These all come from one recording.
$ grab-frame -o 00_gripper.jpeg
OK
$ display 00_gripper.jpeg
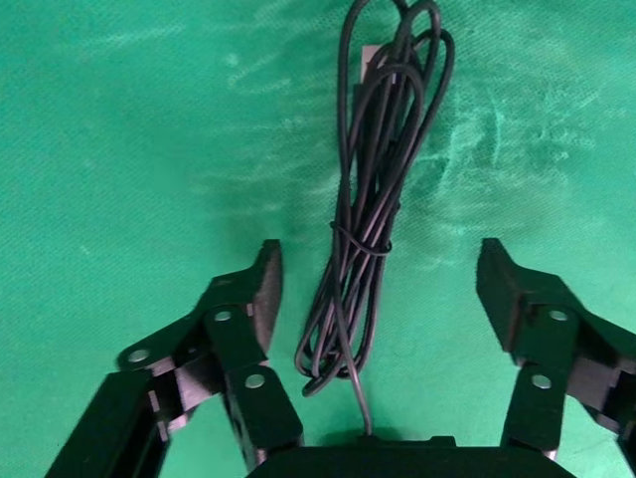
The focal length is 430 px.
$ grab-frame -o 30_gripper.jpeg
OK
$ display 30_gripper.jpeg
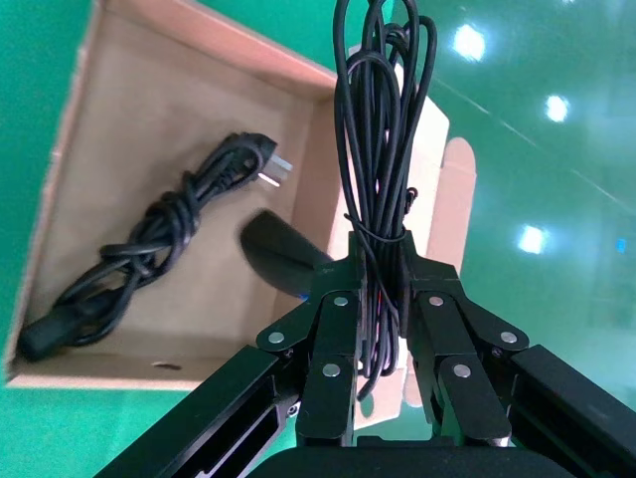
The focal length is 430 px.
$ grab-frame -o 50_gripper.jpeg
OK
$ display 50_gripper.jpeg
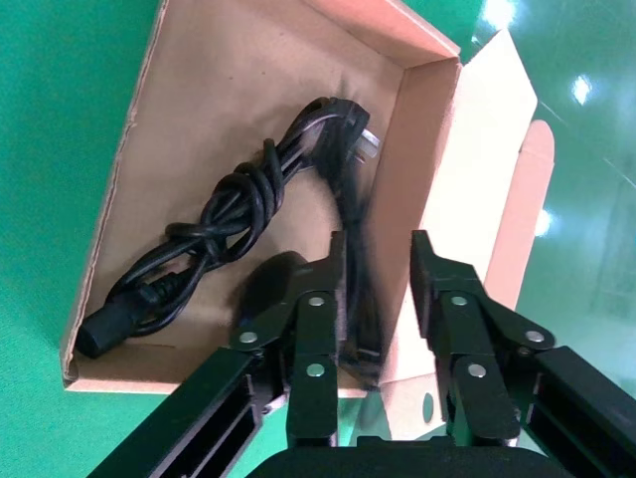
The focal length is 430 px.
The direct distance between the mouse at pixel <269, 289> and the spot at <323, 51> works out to 15.4 centimetres.
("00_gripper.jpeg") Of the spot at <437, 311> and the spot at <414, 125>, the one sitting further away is the spot at <437, 311>.
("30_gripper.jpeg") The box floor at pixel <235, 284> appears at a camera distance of 34.2 centimetres.
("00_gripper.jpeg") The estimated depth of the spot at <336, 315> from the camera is 16.9 centimetres.
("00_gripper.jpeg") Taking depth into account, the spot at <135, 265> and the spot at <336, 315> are 8.1 centimetres apart.
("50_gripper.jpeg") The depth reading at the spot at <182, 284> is 23.7 centimetres.
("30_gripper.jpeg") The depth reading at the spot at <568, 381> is 8.3 centimetres.
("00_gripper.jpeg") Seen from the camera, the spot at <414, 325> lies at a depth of 18.9 centimetres.
